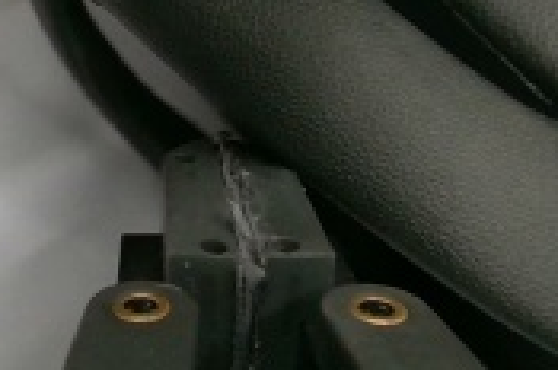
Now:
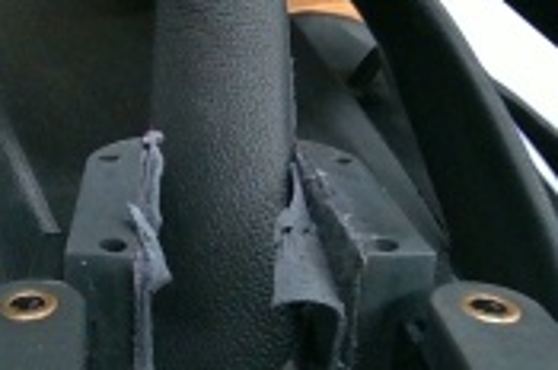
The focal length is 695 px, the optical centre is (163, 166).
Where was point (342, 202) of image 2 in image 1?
moved
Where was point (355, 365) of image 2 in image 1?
on the gripper
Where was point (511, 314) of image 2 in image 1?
on the gripper
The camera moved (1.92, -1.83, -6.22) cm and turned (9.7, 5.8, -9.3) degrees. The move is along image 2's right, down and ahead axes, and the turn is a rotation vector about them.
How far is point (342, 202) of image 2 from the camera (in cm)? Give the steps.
In image 1: it moved, so can't triangulate
Depth ≈ 9.2 cm
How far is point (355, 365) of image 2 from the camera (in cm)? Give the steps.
In image 1: it moves with the camera, so can't triangulate
Depth ≈ 8.0 cm
